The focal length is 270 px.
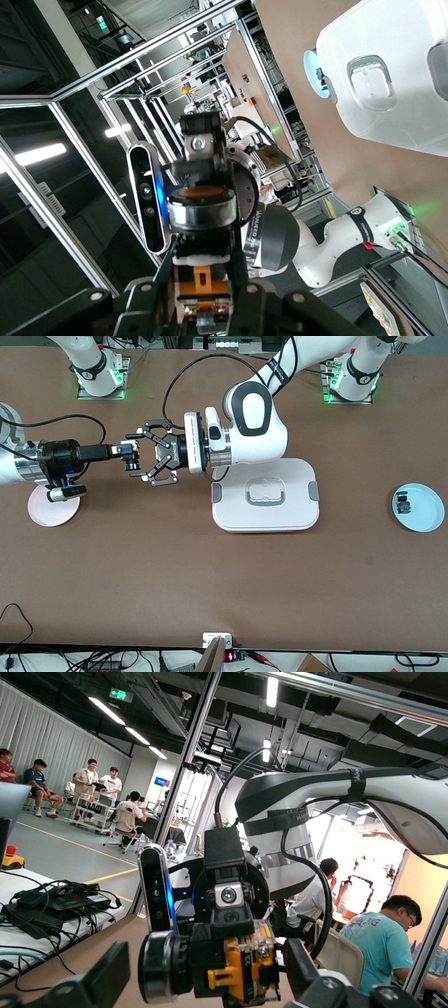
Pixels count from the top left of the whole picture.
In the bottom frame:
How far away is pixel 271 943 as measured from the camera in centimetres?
15.0

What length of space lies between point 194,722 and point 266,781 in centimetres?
84.6

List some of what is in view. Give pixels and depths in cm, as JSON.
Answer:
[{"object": "switch", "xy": [241, 969], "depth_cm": 14.5}]

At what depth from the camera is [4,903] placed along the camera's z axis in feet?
3.10

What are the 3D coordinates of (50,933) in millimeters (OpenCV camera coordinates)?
(-541, 279, 828)

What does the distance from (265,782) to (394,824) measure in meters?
0.21

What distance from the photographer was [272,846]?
1.308ft

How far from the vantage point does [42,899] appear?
918mm

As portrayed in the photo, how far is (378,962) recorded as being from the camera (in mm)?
1617

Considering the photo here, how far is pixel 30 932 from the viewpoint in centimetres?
80.4

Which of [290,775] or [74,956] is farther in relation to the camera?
[74,956]

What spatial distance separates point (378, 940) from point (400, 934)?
0.13 meters

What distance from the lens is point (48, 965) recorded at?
714 mm

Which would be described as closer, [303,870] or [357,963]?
[303,870]

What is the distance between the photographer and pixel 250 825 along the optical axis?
41.0 cm

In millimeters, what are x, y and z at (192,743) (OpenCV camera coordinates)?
(-137, -406, 1107)

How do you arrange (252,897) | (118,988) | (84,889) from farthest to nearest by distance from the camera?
(84,889) → (252,897) → (118,988)

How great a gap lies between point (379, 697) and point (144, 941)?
4.067ft
